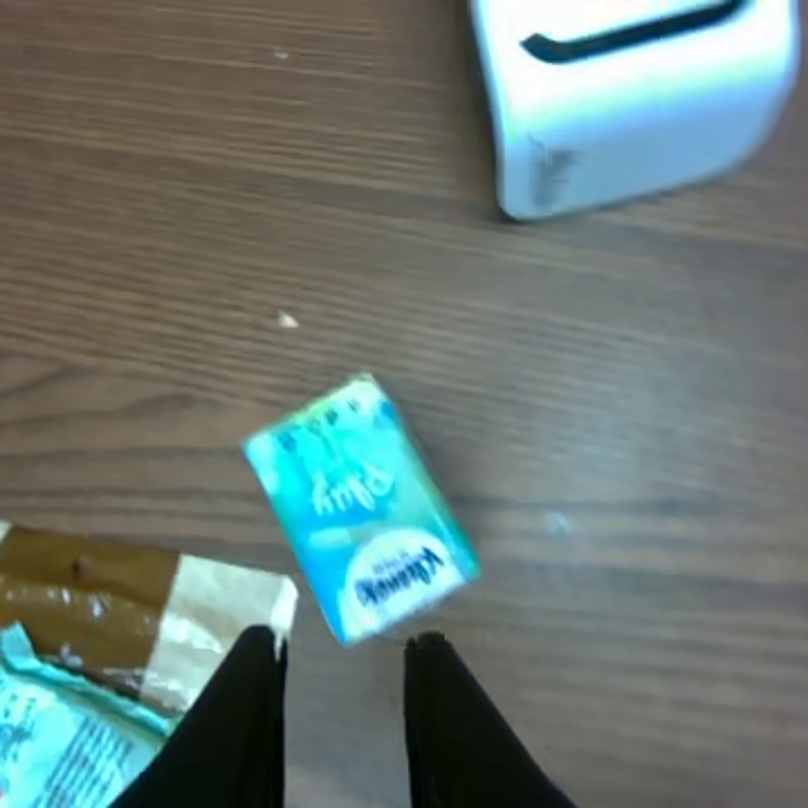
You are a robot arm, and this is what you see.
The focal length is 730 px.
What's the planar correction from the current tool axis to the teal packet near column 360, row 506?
left 0.3 centimetres, down 5.6 centimetres
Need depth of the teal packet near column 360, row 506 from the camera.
23.3 centimetres
